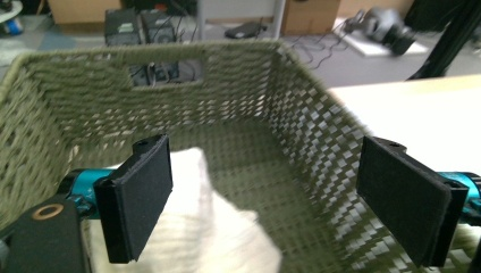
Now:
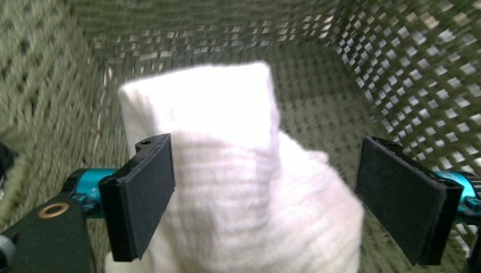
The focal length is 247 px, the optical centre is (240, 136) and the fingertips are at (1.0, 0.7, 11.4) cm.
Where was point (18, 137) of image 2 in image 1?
out of view
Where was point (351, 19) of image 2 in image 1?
[278, 103]
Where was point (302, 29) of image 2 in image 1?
[240, 110]
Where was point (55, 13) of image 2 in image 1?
[28, 98]
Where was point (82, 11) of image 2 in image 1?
[52, 99]
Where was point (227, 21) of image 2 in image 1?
[179, 106]
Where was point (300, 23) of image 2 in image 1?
[238, 106]
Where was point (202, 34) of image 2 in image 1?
[158, 117]
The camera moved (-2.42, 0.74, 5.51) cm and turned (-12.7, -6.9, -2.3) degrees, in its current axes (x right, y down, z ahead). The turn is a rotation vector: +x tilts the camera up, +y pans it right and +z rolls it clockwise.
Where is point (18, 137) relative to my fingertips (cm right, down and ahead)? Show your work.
Match in image 1: out of view, so can't triangulate
Depth ≈ 12.1 cm
Right of the camera = (x − centre x) × depth / focal length = (18 − 240) × 12.1 / 247 = -10.9 cm
Down from the camera = (y − centre y) × depth / focal length = (137 − 136) × 12.1 / 247 = 0.0 cm
Offset = (right, down, depth) − fingertips = (-10.9, 0.0, 12.1) − (1.0, 0.7, 11.4) = (-11.9, -0.7, 0.7) cm
Is that point where the fingertips would close? no
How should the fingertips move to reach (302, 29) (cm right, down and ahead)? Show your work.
Match in image 1: (240, 110)
Lens distortion: small
Without the rotation = (240, 110) rotated by (12.7, 6.9, 2.3) degrees = (273, 53)
Parallax in x = 273 − 302 = -29 px
Pixels from centre = 273 − 240 = 33 px
Depth = (focal length × move right − pixels from centre × move ahead) / parallax = (247 × (-2.42) − 33 × 5.51) / (-29) = (-597.74 − 181.83) / (-29) = -779.57 / (-29) = 26.9 cm
Right of the camera ≈ 6.7 cm
Down from the camera ≈ -11.8 cm
Offset = (right, down, depth) − fingertips = (6.7, -11.8, 26.9) − (1.0, 0.7, 11.4) = (5.7, -12.5, 15.5) cm
Is that point where the fingertips would close? no
